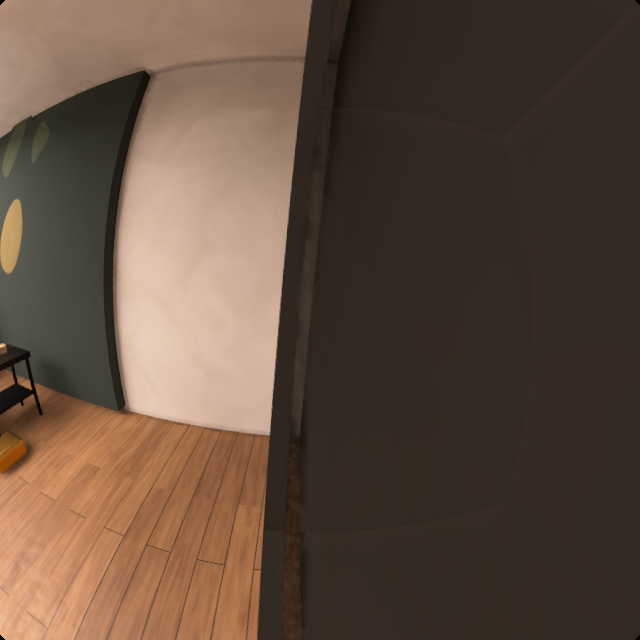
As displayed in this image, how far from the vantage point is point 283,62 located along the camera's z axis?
139.1 centimetres

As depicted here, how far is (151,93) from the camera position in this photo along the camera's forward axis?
1349 mm

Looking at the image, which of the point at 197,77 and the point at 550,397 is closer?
the point at 550,397

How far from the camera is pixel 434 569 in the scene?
9.0 cm

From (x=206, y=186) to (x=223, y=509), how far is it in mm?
2038

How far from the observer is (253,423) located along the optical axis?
77.74 inches

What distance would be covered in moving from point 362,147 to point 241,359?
1.69m

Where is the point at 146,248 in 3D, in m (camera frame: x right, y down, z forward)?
(-1.262, -0.520, 1.644)

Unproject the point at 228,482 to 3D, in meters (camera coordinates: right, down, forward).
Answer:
(-0.577, 1.024, 1.428)

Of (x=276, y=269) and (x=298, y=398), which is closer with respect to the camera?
(x=276, y=269)

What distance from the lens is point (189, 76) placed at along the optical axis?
4.434 feet

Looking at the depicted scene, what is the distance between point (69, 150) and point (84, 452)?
96.37 inches

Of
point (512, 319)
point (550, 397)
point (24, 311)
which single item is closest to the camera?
point (550, 397)

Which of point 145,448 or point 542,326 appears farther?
point 145,448

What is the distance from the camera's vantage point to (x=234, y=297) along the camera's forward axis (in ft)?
5.79

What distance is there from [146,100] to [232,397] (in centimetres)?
255.6

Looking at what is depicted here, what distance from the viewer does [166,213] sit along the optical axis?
1.60 metres

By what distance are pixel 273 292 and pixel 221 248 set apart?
0.47 m

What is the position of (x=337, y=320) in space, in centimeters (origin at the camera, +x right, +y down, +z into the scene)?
(3.6, 0.1, 55.0)

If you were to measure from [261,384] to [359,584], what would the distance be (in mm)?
1797

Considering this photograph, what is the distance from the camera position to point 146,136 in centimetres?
144.6

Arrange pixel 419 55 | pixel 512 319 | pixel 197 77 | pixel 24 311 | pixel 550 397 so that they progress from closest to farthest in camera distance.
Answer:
pixel 550 397 < pixel 512 319 < pixel 419 55 < pixel 197 77 < pixel 24 311

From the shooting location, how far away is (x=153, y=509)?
1054mm
